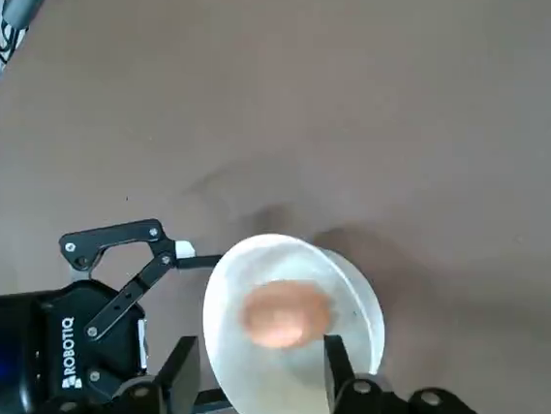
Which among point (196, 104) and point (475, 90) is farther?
point (196, 104)

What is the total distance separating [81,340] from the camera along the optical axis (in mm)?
203

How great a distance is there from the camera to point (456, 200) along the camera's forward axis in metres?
0.193

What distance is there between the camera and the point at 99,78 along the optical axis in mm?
418

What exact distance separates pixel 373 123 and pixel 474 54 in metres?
0.061

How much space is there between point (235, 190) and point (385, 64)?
138 mm

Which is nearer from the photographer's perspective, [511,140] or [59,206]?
[511,140]

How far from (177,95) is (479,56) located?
241mm

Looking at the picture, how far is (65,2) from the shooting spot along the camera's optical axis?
0.468m

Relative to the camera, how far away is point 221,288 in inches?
8.94

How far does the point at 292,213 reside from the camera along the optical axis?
0.257m

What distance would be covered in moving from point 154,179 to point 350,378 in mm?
290

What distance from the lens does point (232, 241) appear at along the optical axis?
0.293 m

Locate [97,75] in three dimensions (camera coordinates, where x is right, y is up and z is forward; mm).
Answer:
(-197, 146, 421)

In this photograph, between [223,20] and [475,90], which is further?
[223,20]

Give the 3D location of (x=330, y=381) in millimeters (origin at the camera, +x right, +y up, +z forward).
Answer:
(18, -57, 121)

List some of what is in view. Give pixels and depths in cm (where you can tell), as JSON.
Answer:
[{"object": "egg", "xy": [283, 314], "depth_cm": 21.4}, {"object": "bowl", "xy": [361, 314]}]

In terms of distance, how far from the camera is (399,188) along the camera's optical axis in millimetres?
212
